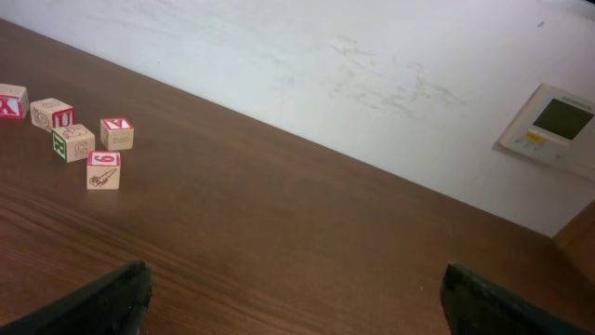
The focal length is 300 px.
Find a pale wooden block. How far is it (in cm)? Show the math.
Pixel: (72, 136)
Opposite edges: (71, 126), (76, 159)
Size in pixels = sqrt((76 - 71)^2 + (159 - 126)^2) = 33 px
Physical size ≈ 3.9 cm
Distance = focal length * physical size / size in pixels = 300 * 3.9 / 33 = 35.5 cm
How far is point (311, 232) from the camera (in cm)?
38.7
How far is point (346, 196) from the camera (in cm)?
49.2
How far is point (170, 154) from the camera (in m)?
0.422
